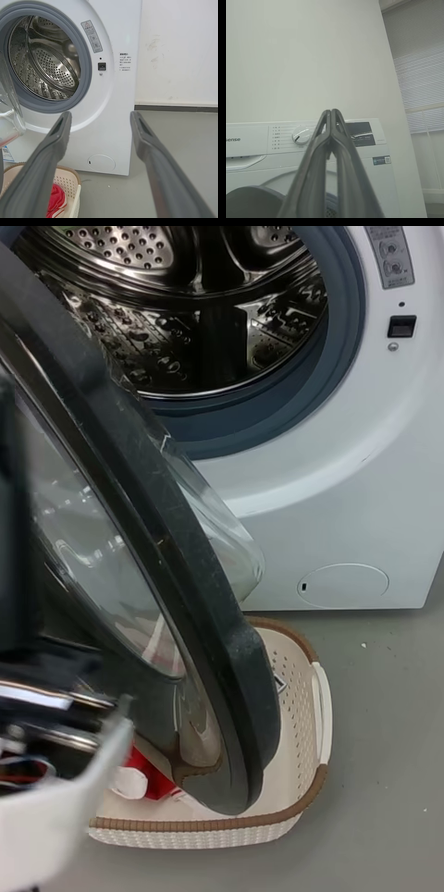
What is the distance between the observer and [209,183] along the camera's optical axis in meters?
0.643

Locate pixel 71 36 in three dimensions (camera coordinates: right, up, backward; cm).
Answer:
(-10.2, 19.7, -39.3)

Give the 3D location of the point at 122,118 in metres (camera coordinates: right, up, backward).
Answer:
(0.043, -0.031, -0.491)

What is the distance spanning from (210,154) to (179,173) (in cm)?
87.5

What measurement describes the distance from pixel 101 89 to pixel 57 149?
39.1 centimetres

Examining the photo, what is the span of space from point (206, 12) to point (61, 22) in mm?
839

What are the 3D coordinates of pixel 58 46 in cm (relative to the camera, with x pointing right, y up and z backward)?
(-27.5, 33.6, -78.2)

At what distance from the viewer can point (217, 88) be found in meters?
1.025

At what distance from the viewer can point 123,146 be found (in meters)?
0.555

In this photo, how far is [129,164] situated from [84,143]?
20.0 cm

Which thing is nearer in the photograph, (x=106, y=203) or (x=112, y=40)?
(x=112, y=40)

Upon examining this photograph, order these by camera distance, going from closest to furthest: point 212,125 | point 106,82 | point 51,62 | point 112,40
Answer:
point 112,40, point 106,82, point 51,62, point 212,125

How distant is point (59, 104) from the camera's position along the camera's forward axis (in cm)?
51.3

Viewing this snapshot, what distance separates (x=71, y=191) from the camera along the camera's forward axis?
0.546 meters

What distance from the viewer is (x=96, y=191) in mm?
612

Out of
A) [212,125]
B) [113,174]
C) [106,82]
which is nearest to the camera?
[106,82]

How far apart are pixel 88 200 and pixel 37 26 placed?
0.853 meters

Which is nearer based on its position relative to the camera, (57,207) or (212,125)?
(57,207)

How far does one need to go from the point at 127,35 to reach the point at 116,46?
3.7cm

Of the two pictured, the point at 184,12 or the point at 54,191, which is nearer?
the point at 54,191

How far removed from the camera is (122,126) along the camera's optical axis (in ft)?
1.669

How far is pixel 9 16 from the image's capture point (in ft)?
1.260

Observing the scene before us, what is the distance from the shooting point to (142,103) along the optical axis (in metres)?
1.107
